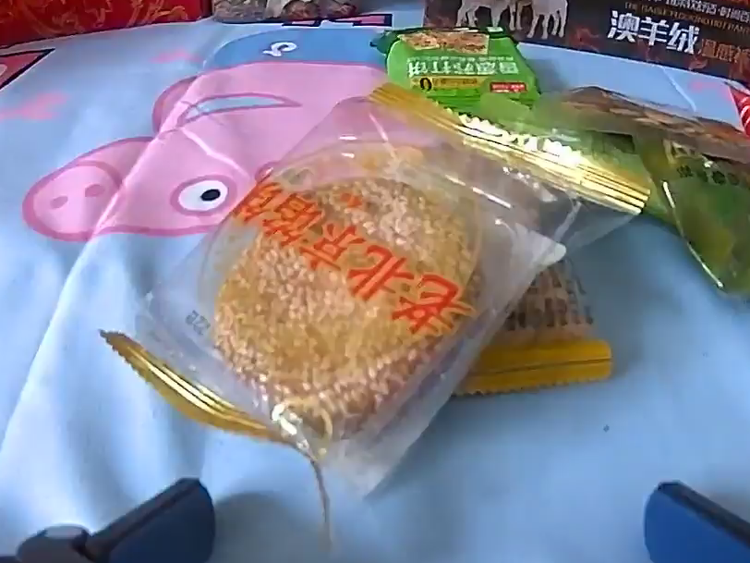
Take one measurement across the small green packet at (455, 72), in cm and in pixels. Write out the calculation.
True size ≈ 6.5 cm
Edge pixels: (387, 72), (533, 72)
Apparent size = 533 − 387 = 146 px
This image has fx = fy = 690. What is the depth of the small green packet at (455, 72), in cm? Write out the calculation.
Distance from the camera = focal length × true size / apparent size = 690 × 6.5 / 146 = 30.7 cm
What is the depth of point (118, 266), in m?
0.215
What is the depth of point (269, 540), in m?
0.156
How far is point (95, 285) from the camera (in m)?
0.209
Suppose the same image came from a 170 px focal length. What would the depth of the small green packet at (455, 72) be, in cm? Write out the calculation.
Distance from the camera = focal length × true size / apparent size = 170 × 6.5 / 146 = 7.6 cm
